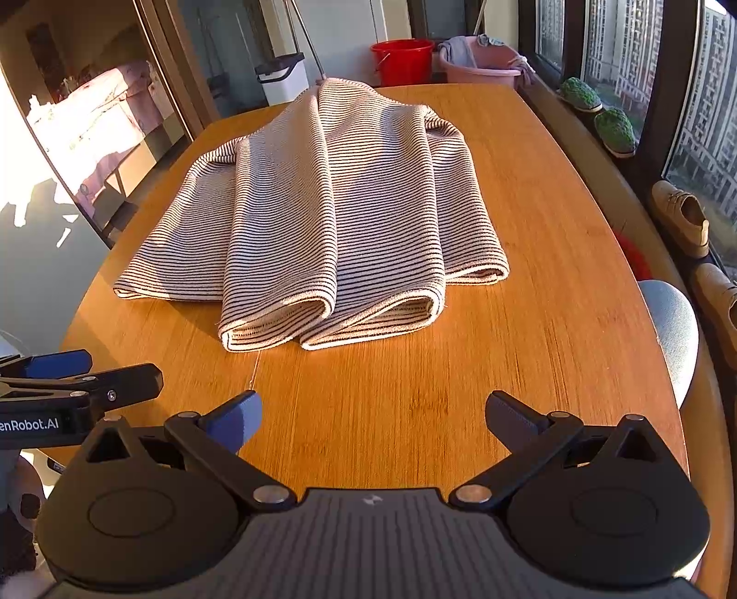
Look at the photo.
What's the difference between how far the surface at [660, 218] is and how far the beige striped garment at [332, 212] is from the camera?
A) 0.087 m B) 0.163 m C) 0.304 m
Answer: C)
